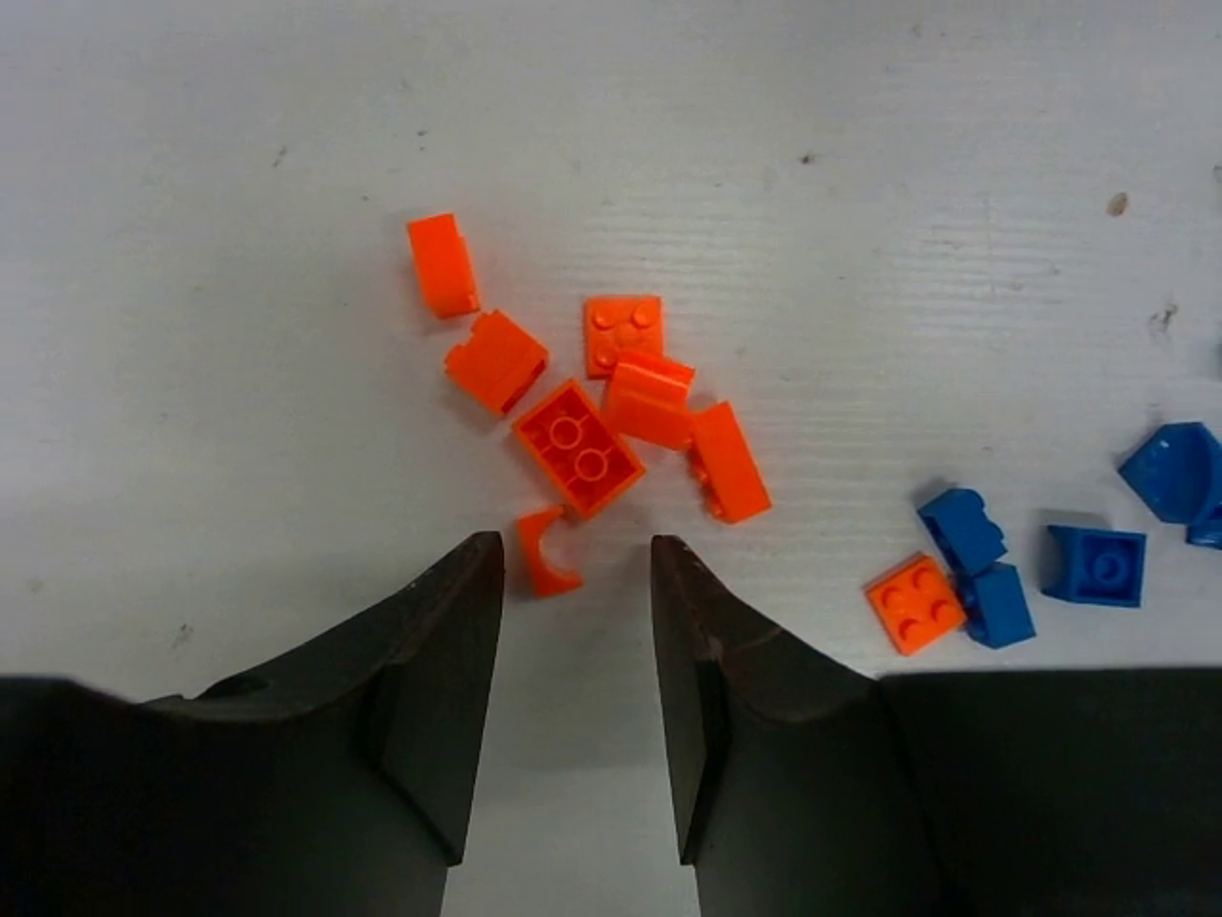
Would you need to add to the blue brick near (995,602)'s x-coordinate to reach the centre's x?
no
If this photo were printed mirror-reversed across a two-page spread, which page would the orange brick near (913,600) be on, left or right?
left
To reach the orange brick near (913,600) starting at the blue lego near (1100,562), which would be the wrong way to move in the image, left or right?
right
